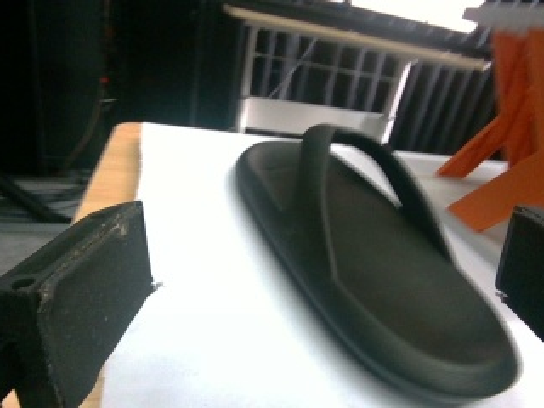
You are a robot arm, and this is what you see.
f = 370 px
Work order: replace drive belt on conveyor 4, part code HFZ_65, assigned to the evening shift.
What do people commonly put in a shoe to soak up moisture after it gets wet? Crumpled newspaper
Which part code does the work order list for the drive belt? HFZ_65
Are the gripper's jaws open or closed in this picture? Open
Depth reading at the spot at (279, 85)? About 125.5 cm.
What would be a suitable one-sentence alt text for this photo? A dark flip-flop lies on a white surface in front of a robot's gripper.
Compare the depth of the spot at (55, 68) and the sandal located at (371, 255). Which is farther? The spot at (55, 68) is farther.
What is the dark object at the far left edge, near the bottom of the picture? A gripper finger
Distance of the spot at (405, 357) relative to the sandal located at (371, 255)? Roughly 7.2 cm.
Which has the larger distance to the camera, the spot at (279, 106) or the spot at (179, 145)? I'd go with the spot at (279, 106).
